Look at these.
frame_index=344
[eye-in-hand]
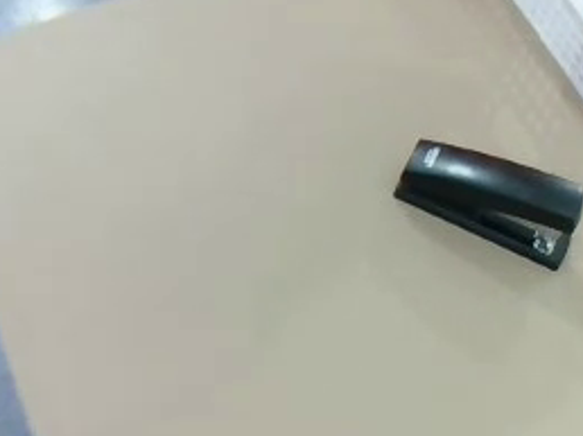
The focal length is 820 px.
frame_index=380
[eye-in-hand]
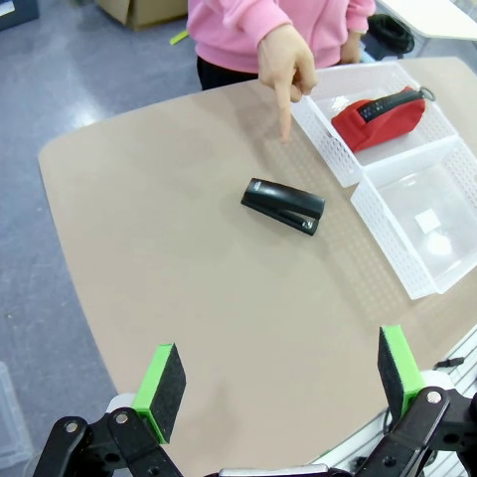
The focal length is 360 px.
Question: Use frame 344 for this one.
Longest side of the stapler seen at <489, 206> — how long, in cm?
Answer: About 11 centimetres

